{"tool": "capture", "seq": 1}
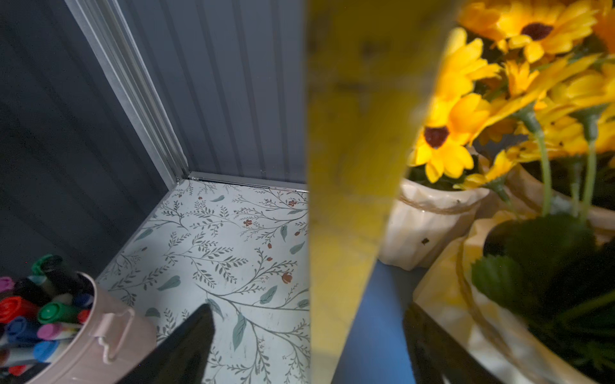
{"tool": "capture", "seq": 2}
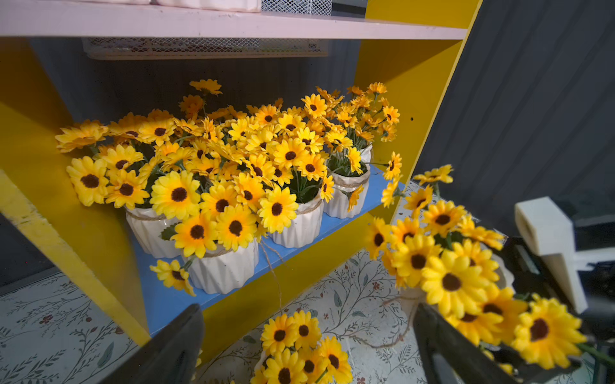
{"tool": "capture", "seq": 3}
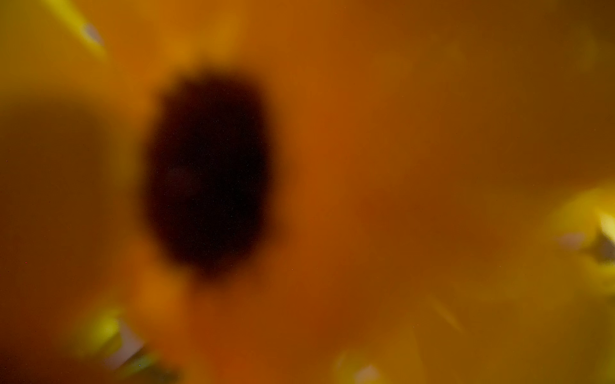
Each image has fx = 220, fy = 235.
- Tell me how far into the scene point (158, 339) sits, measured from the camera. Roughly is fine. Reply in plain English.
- Point (158, 339) is at a depth of 7 cm.
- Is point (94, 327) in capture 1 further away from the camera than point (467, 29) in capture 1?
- Yes
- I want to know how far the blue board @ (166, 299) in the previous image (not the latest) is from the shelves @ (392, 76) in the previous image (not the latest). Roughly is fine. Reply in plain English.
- The distance of the blue board @ (166, 299) in the previous image (not the latest) from the shelves @ (392, 76) in the previous image (not the latest) is about 50 cm.
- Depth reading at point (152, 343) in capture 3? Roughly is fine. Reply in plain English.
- Point (152, 343) in capture 3 lies at roughly 7 cm from the camera.
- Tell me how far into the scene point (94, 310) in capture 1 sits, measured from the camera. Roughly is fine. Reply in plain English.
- Along the camera's viewing axis, point (94, 310) in capture 1 is 19 cm out.
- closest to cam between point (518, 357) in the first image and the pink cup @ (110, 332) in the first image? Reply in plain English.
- In the depth comparison of point (518, 357) in the first image and the pink cup @ (110, 332) in the first image, the closer one is point (518, 357) in the first image.
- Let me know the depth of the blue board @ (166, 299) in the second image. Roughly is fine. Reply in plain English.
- The image puts the blue board @ (166, 299) in the second image at a depth of 26 cm.
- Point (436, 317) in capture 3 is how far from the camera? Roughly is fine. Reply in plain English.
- The range from the camera to point (436, 317) in capture 3 is 7 cm.
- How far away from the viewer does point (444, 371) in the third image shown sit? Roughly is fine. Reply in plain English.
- The camera is separated from point (444, 371) in the third image shown by 6 cm.
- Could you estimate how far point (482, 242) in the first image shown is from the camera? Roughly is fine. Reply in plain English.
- Point (482, 242) in the first image shown sits 11 cm from the camera.
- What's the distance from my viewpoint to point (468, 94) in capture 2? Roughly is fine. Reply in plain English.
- The range from the camera to point (468, 94) in capture 2 is 61 cm.
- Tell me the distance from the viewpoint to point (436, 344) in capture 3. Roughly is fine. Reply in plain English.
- The image puts point (436, 344) in capture 3 at a depth of 6 cm.
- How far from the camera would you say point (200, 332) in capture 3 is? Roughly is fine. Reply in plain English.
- The depth of point (200, 332) in capture 3 is 8 cm.
